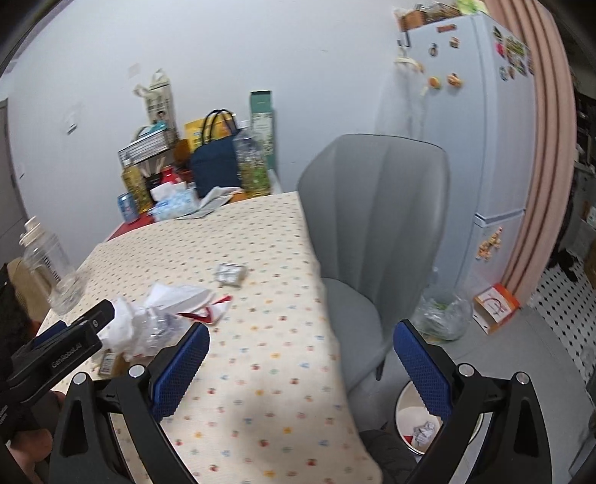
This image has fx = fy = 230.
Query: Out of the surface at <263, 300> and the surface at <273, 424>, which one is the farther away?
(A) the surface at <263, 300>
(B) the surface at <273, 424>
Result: (A) the surface at <263, 300>
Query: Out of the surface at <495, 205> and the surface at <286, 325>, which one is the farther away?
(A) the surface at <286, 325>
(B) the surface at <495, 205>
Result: (B) the surface at <495, 205>
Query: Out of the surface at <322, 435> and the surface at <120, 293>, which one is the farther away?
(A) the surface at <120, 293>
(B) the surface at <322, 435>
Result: (A) the surface at <120, 293>
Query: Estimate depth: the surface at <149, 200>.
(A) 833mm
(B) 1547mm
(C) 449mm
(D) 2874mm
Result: (A) 833mm
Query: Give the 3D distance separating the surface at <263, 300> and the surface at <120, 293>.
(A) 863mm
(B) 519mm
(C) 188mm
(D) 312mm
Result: (D) 312mm
